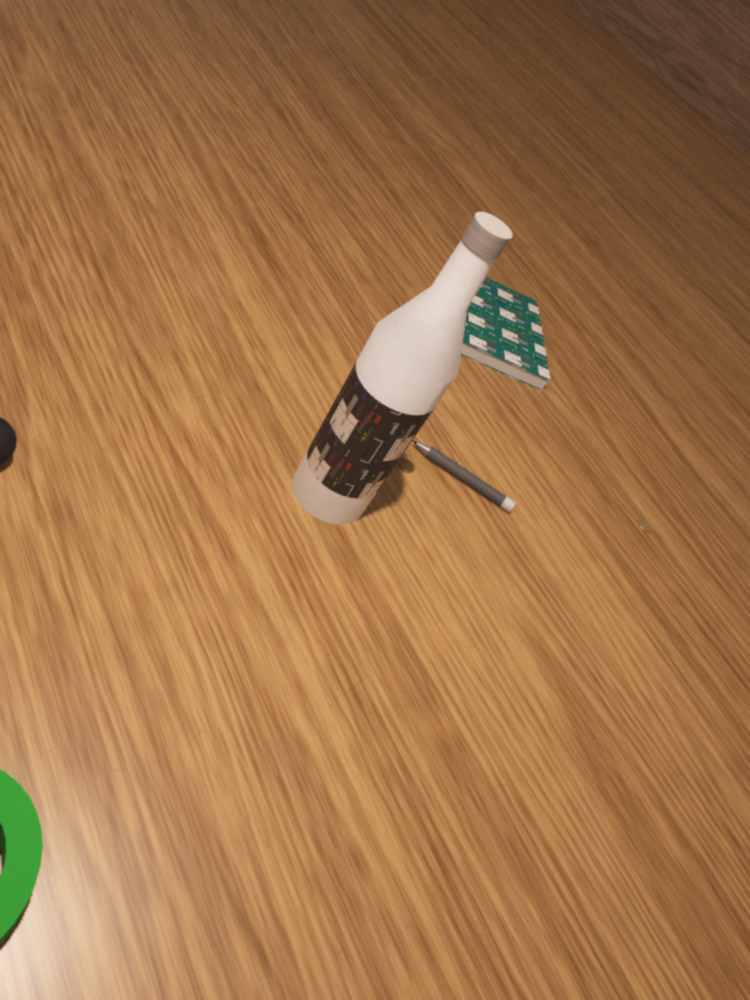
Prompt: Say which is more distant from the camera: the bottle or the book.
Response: the book

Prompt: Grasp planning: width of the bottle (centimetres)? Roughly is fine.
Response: around 7 centimeters

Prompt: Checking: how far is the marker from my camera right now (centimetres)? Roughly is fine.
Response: around 80 centimeters

